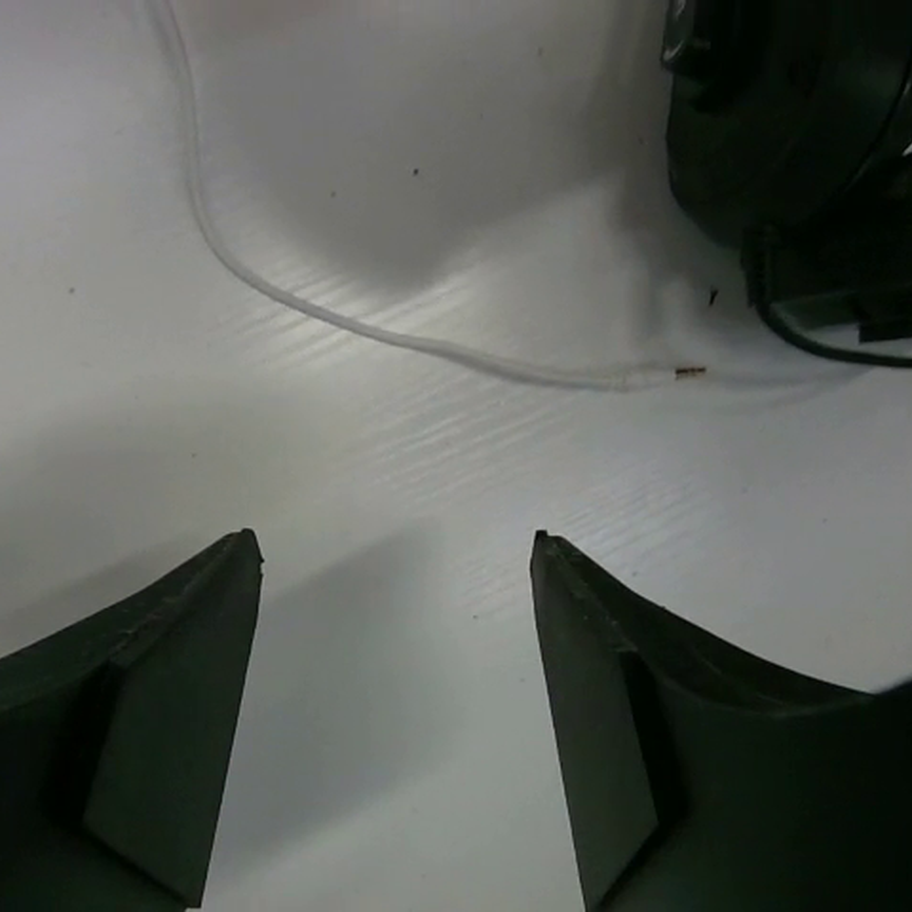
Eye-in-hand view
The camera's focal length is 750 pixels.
### Should the hand be moved left or right to match up with the headphones?
right

### How much reach is still needed along the approach axis to get level with the headphones?
~68 mm

